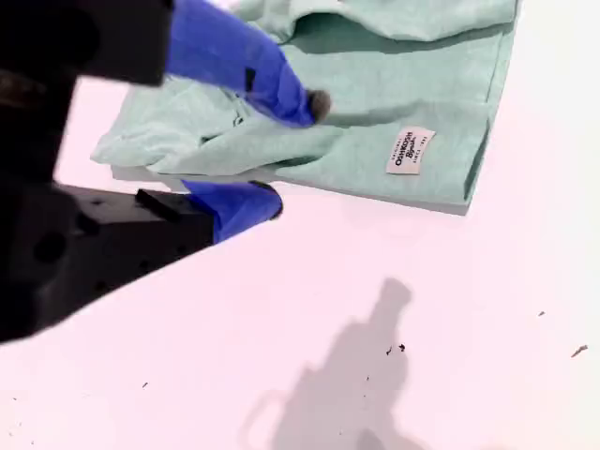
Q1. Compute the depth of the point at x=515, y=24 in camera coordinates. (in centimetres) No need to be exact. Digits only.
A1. 18

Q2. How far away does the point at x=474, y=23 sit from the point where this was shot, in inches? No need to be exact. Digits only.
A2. 7

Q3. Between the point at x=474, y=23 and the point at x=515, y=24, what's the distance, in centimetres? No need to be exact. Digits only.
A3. 2

